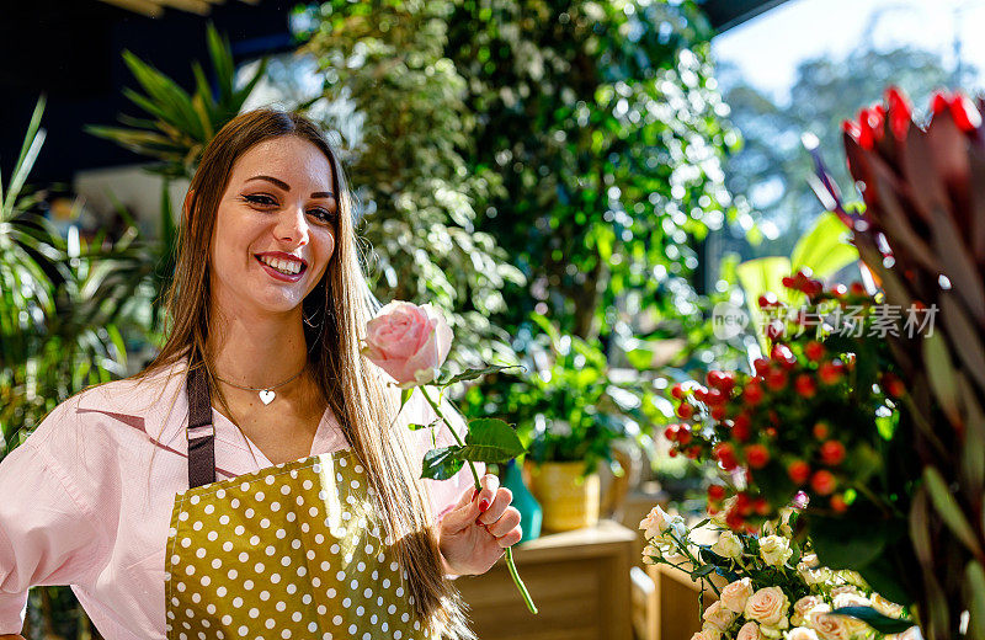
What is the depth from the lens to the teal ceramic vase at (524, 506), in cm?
261.9
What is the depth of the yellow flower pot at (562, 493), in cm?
280.9
